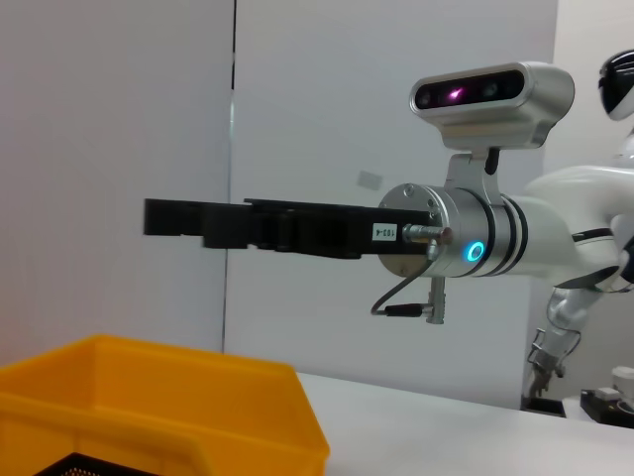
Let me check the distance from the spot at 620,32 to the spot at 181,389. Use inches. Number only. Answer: 95.5
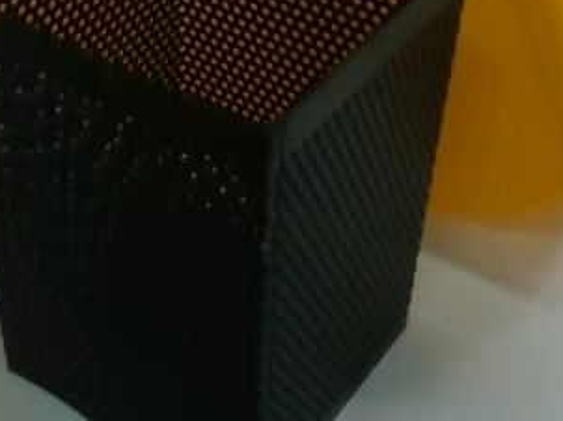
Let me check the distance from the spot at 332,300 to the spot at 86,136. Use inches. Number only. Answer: 2.5
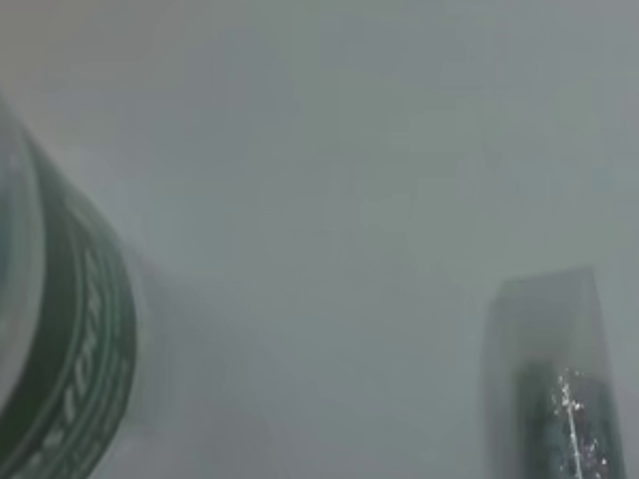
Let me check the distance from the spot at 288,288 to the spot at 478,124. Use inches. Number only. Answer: 1.6
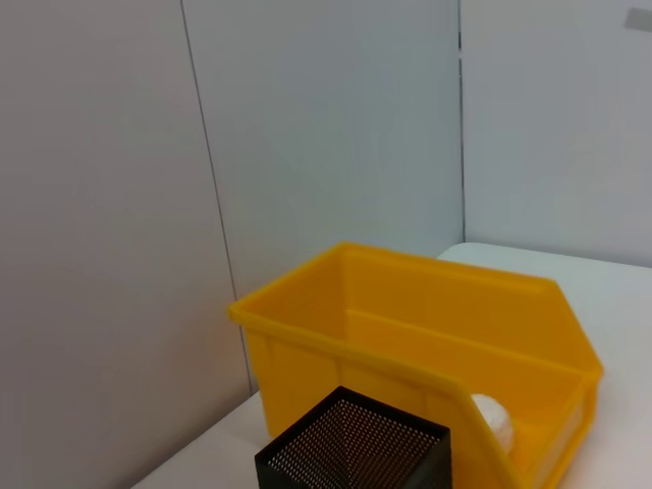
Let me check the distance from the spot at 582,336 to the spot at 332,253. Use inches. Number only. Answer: 7.9
